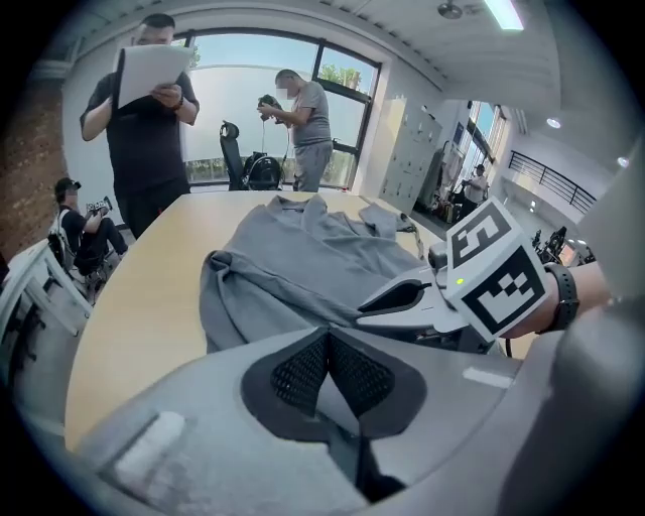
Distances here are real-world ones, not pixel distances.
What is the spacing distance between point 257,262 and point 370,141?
242.9 centimetres

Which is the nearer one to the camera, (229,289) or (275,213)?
(229,289)

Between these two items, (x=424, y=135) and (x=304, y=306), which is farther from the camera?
(x=424, y=135)

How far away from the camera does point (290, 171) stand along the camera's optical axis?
2.084m

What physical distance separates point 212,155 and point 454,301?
2483 mm

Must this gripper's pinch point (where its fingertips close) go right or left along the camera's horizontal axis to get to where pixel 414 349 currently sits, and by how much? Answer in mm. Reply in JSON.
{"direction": "right", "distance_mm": 42}

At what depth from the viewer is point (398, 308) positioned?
14.4 centimetres

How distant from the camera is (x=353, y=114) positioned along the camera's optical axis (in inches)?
68.14

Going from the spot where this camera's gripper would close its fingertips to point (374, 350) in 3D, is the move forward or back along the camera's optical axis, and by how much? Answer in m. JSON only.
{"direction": "back", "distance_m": 0.039}

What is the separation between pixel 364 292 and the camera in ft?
0.775

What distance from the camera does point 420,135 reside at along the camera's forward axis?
1492mm

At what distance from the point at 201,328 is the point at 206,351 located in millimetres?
33

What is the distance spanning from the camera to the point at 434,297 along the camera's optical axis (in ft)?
0.398

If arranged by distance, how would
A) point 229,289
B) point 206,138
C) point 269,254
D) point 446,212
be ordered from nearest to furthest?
point 229,289, point 269,254, point 206,138, point 446,212

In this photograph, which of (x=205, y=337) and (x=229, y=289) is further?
(x=229, y=289)

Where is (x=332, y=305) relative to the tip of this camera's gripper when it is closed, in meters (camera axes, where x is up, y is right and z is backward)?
(-0.016, 0.003, -0.086)

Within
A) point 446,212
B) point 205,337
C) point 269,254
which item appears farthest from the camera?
point 446,212

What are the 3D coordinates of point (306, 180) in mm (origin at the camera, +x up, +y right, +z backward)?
(650, -152, -1266)

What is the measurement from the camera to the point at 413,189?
2.040 meters

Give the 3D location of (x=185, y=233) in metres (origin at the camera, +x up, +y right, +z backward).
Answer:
(0.050, -0.332, -0.289)

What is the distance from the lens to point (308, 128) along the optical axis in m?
1.009

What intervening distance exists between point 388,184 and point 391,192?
151mm

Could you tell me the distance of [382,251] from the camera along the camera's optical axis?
1.069 ft

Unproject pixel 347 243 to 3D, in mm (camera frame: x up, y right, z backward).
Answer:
(23, 50, -328)

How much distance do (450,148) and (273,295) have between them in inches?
138.96

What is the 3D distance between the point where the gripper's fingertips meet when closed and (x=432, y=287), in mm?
106

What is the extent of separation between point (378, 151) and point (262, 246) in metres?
2.174
